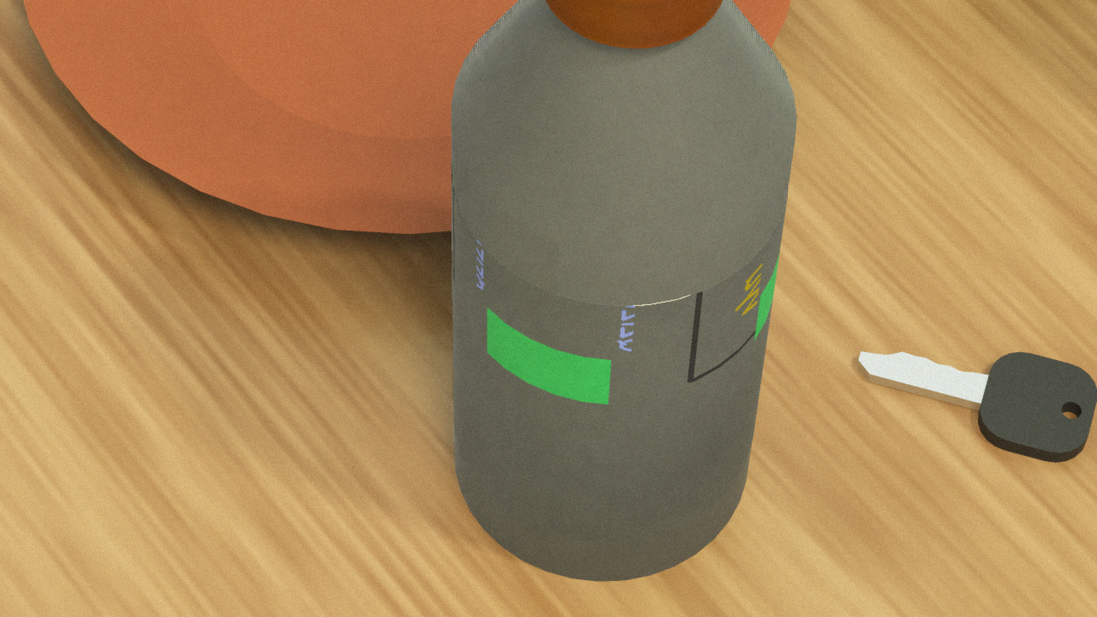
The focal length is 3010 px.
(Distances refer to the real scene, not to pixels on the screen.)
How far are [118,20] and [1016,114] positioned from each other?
19.4cm

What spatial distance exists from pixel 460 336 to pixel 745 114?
0.082 metres

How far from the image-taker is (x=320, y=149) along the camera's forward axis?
63.0cm

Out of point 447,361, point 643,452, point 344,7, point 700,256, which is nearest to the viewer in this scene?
point 700,256

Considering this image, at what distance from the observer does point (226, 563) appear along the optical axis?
0.582 metres

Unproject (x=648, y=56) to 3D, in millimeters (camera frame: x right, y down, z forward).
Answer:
(16, -40, 477)

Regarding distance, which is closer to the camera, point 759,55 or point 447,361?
point 759,55

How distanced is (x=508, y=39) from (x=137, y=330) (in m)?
0.150

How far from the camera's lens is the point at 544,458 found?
550 millimetres

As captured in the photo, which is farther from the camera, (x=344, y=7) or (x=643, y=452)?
(x=344, y=7)

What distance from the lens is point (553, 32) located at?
482mm

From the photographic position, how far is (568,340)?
51.6 cm

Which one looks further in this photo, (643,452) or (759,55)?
(643,452)

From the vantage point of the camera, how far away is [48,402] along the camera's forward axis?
1.977 ft

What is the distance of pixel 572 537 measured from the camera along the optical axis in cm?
56.9

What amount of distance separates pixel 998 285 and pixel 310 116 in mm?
149

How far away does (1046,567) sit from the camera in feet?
1.921

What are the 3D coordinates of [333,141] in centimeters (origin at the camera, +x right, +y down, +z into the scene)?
(-4.5, -3.5, 63.4)

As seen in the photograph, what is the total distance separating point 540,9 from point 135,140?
15.4 cm

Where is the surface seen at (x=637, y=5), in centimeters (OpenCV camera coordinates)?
(1.4, -4.7, 46.4)

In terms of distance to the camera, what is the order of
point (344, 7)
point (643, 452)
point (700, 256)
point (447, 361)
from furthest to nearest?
point (344, 7)
point (447, 361)
point (643, 452)
point (700, 256)

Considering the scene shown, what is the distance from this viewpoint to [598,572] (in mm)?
579

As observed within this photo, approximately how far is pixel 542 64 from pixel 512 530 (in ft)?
0.406
